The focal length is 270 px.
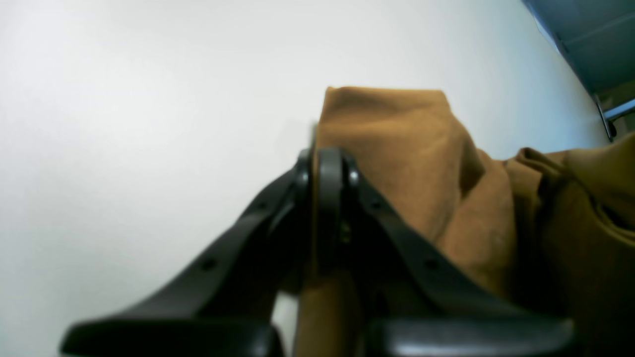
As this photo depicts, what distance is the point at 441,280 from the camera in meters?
0.059

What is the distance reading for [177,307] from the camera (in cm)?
5.1

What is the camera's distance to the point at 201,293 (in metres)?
0.054

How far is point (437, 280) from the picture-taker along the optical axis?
0.192 ft

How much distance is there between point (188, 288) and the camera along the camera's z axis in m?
0.056
